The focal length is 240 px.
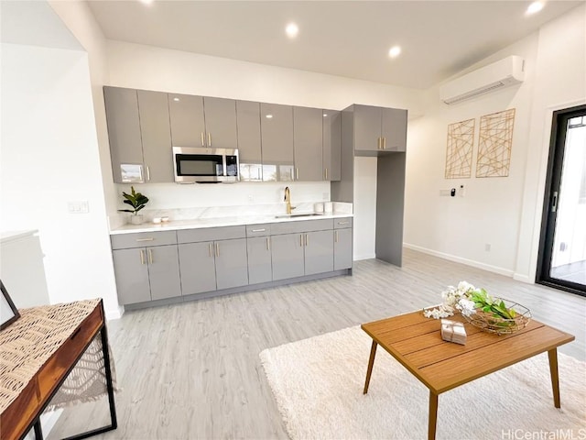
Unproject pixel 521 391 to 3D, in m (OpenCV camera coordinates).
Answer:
(1.45, 1.09, 1.56)

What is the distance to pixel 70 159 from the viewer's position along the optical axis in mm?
2297

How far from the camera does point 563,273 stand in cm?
314

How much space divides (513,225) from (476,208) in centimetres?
53

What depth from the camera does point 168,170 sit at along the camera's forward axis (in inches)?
115

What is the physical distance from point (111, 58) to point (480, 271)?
18.8 feet

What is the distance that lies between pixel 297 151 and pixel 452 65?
2.73 m

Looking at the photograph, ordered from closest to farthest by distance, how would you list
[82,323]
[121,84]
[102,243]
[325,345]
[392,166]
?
1. [82,323]
2. [325,345]
3. [102,243]
4. [121,84]
5. [392,166]

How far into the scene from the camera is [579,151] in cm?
290

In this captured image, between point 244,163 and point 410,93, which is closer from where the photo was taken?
point 244,163

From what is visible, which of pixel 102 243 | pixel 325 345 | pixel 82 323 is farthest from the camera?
pixel 102 243

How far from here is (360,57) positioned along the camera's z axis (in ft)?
11.1

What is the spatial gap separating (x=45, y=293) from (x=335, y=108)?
400 cm

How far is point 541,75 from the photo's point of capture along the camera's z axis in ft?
9.90

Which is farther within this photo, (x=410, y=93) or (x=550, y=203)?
(x=410, y=93)

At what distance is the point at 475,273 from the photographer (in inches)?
144

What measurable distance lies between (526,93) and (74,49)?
5127 mm

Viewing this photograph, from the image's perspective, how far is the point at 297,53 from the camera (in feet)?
10.7

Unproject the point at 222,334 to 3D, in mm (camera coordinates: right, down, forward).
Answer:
(-656, 1054, 2262)

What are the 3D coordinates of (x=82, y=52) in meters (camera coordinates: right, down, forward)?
(-1.90, -1.51, 2.21)

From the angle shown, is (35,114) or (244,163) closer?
(35,114)

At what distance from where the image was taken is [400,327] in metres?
1.47

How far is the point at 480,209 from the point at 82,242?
5.20 m
